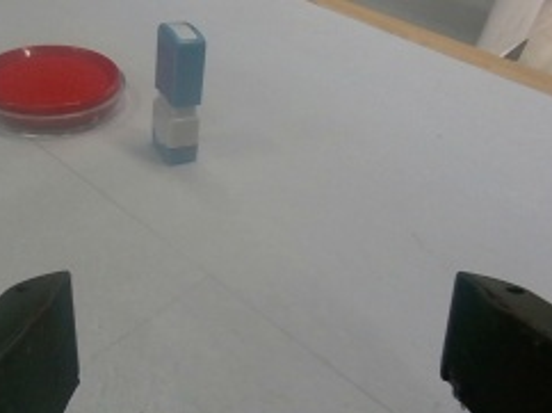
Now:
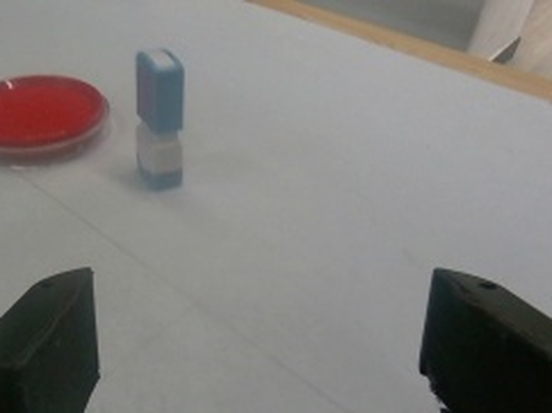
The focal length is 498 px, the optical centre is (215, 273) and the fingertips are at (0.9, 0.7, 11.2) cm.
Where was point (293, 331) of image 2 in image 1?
[303, 307]
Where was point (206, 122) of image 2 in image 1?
[223, 99]
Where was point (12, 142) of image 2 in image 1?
[27, 110]
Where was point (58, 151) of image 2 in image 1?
[72, 121]
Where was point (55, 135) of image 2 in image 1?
[71, 105]
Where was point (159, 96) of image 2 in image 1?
[180, 69]
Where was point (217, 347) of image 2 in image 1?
[229, 318]
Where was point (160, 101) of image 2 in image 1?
[180, 74]
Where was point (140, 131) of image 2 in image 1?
[157, 104]
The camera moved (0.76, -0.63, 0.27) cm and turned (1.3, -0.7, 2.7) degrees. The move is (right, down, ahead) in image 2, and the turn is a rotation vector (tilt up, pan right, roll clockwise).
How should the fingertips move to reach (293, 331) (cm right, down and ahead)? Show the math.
In image 1: (303, 307)
Lens distortion: small
Without the rotation = (303, 307) rotated by (-1.3, 0.7, -2.7) degrees = (311, 314)
Parallax in x = 311 - 293 = 18 px
Pixels from centre = 311 - 215 = 96 px
Depth = (focal length × move right - pixels from centre × move ahead) / parallax = (498 × 0.76 - 96 × 0.27) / 18 = (378.48 - 25.92) / 18 = 352.56 / 18 = 19.6 cm
Right of the camera = (x - centre x) × depth / focal length = (293 - 215) × 19.6 / 498 = 3.1 cm
Down from the camera = (y - centre y) × depth / focal length = (331 - 273) × 19.6 / 498 = 2.3 cm
From the fingertips = (right, down, depth) - fingertips = (3.1, 2.3, 19.6) - (0.9, 0.7, 11.2) = (2.2, 1.6, 8.4) cm
Between the fingers? no
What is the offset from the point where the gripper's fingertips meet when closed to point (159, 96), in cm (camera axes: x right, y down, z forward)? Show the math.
In image 1: (180, 69)
Lens distortion: small
Without the rotation = (180, 69) rotated by (-1.3, 0.7, -2.7) degrees = (177, 84)
Parallax in x = 177 - 159 = 18 px
Pixels from centre = 177 - 215 = -38 px
Depth = (focal length × move right - pixels from centre × move ahead) / parallax = (498 × 0.76 - (-38) × 0.27) / 18 = (378.48 - (-10.26)) / 18 = 388.74 / 18 = 21.6 cm
Right of the camera = (x - centre x) × depth / focal length = (159 - 215) × 21.6 / 498 = -2.4 cm
Down from the camera = (y - centre y) × depth / focal length = (96 - 273) × 21.6 / 498 = -7.7 cm
From the fingertips = (right, down, depth) - fingertips = (-2.4, -7.7, 21.6) - (0.9, 0.7, 11.2) = (-3.3, -8.4, 10.4) cm
Between the fingers? no
